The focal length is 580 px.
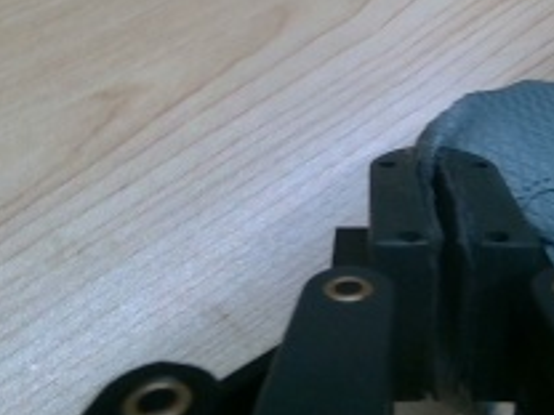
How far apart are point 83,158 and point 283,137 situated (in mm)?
46

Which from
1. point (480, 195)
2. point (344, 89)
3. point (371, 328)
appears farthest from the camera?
point (344, 89)

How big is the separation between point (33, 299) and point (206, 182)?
0.139 ft

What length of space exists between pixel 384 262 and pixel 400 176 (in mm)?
22

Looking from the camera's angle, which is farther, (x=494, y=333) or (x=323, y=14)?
(x=323, y=14)

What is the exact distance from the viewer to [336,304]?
70 mm

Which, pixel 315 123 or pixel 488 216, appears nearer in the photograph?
pixel 488 216

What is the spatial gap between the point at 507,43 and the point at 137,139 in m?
0.10

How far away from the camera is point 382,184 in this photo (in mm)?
93

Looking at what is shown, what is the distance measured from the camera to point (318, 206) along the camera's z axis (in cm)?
13.5

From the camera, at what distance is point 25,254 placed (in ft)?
0.44

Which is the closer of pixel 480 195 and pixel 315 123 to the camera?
pixel 480 195

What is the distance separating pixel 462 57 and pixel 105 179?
3.78 inches

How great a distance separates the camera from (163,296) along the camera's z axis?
0.421 ft

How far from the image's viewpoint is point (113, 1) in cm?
16.2

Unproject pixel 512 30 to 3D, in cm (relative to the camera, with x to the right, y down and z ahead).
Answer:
(6.7, -5.0, 15.3)

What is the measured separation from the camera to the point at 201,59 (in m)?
0.15

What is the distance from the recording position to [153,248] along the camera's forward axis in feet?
0.44

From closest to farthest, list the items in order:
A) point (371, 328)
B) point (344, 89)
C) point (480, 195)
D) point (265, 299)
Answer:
point (371, 328) < point (480, 195) < point (265, 299) < point (344, 89)

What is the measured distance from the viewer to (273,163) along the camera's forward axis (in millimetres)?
140

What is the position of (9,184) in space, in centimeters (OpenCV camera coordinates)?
(-5.9, -0.6, 14.1)

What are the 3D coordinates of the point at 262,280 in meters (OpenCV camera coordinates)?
(-0.003, 0.016, 0.128)
